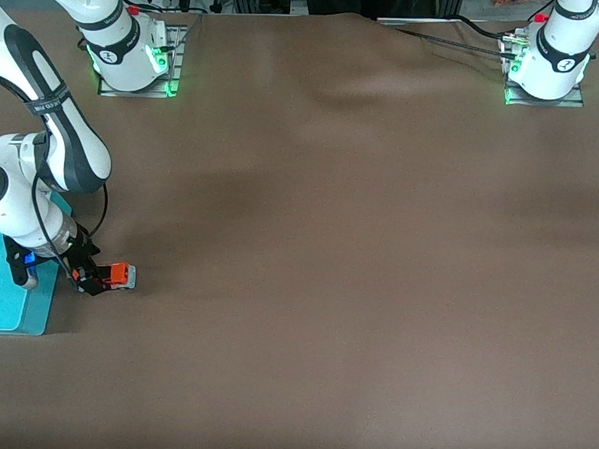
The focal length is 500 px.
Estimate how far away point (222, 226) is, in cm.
114.3
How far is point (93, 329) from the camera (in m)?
1.06
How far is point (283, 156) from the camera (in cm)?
119.6
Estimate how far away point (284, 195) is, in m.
1.16
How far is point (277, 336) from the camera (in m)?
1.06
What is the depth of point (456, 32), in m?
1.31
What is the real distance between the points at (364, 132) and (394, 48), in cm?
24.6
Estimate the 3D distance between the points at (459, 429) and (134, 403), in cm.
65.4
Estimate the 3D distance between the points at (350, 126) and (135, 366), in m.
0.73
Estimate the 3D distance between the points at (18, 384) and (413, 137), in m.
1.02
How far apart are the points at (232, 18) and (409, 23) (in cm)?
46.3
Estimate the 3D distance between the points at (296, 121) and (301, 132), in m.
0.03
